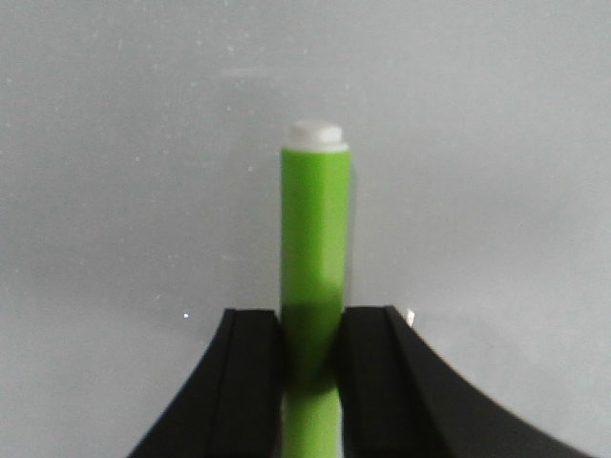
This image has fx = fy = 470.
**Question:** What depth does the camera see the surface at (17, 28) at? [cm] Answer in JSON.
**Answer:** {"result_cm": 12.0}

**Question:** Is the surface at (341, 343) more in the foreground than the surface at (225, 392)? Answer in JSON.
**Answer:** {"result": false}

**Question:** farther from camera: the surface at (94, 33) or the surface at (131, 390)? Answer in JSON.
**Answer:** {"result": "surface at (131, 390)"}

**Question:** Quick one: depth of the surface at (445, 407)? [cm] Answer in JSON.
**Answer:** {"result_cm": 7.7}

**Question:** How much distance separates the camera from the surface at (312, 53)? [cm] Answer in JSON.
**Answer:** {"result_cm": 12.1}

